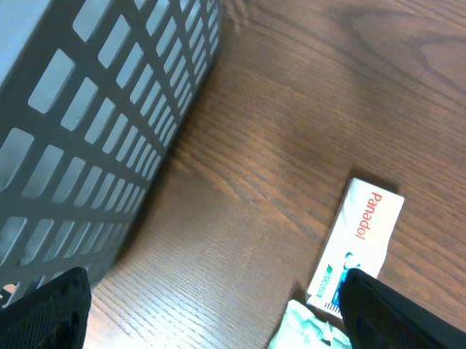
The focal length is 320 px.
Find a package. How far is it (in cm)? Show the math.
Location: (355, 250)
Opposite edges: (331, 313), (379, 188)
Size in the image = √((379 - 331)² + (313 - 188)²) = 134 px
Physical size ≈ 12.7 cm
Distance from the camera = focal length × physical size / size in the image = 320 × 12.7 / 134 = 30.3 cm
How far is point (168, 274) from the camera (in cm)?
33.7
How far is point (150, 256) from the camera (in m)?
0.343
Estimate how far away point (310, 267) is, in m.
0.319
